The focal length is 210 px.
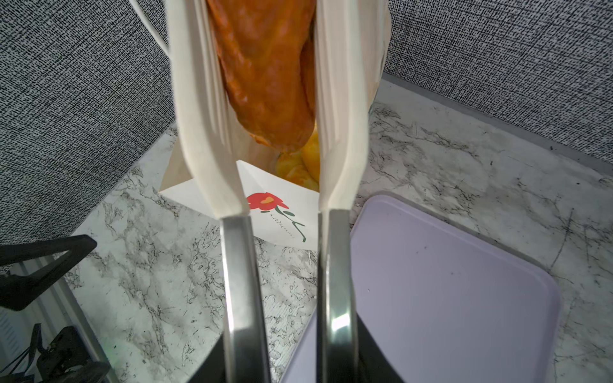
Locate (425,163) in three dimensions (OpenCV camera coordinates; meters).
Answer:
(0.227, -0.033, 0.378)

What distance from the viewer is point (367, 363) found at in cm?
6.1

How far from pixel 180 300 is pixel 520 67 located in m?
0.661

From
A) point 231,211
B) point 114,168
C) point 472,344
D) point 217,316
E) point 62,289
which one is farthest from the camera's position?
point 114,168

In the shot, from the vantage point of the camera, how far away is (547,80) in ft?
1.063

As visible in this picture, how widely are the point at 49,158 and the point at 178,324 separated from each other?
410mm

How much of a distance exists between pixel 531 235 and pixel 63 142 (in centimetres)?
84.5

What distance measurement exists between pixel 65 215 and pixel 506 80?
93.1cm

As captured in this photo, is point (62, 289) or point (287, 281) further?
point (62, 289)

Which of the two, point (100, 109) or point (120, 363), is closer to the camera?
point (120, 363)

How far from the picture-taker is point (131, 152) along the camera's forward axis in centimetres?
54.9

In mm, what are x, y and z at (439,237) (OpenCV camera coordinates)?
(220, 78, 331)

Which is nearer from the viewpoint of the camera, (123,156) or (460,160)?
(460,160)

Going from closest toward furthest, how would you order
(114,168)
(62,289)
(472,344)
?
(472,344) → (62,289) → (114,168)

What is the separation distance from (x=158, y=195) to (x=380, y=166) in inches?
18.06

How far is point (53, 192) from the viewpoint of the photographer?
18.18 inches

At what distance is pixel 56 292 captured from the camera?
1.380ft

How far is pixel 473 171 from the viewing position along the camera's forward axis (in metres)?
0.359

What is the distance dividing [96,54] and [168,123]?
19.5 cm

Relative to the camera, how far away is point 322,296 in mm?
65

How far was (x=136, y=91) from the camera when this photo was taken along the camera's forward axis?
0.497 meters

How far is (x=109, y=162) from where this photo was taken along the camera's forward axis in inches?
20.48

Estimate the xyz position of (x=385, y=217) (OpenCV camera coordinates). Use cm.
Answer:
(14.7, 5.1, 35.6)
